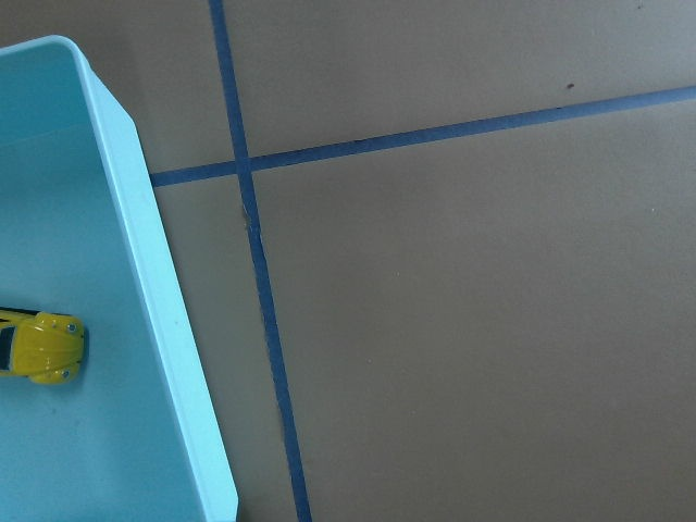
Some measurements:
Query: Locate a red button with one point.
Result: I'd need a view that shows the red button, and this one doesn't.
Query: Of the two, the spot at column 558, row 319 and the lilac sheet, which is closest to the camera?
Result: I can't see the lilac sheet here.
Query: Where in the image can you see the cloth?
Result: The camera can't see the cloth from here.
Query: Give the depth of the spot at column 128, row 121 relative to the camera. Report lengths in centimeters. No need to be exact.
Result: 35 cm
